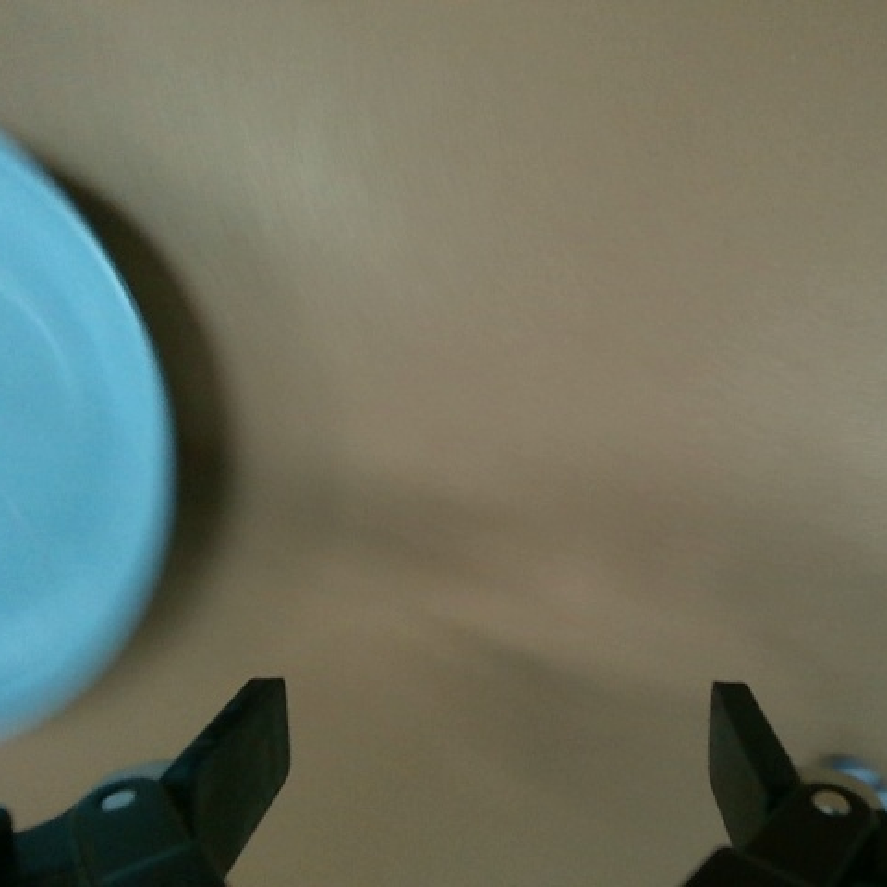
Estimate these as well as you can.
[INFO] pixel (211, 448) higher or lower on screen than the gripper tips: Higher.
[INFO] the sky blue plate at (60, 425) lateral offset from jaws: Left by 14 cm.
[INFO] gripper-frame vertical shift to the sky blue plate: Up by 6 cm.
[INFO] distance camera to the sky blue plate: 22 cm.
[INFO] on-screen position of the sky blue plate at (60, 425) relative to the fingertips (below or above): Above.
